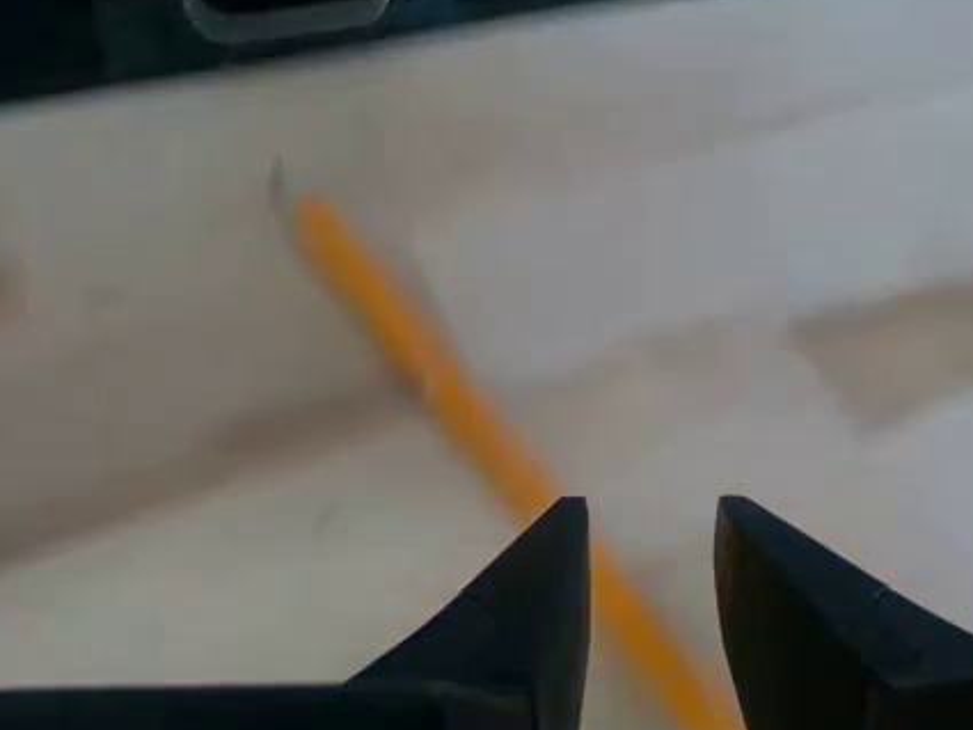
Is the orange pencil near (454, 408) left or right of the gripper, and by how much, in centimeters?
3.5 centimeters left
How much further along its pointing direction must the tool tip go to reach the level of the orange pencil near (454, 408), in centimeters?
about 3.5 centimeters
